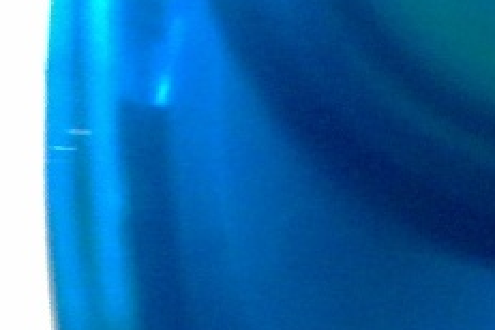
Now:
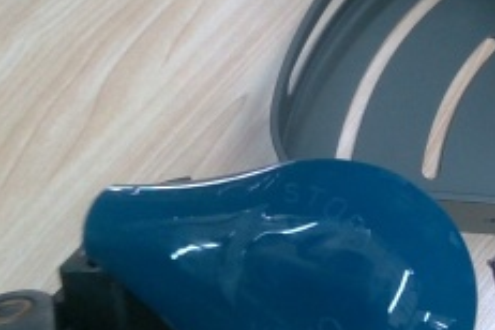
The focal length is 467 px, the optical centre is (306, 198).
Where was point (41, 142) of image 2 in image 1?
out of view
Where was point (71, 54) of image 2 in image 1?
out of view
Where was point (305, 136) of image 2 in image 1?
out of view
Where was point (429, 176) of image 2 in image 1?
out of view
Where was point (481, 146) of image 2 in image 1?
out of view
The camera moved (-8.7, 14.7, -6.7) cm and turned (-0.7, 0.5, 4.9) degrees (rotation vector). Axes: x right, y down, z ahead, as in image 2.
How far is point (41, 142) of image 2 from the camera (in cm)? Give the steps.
Same point in image 1: out of view, so can't triangulate
Depth ≈ 22.7 cm
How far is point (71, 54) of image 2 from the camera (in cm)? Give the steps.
Same point in image 1: out of view, so can't triangulate
Depth ≈ 24.3 cm
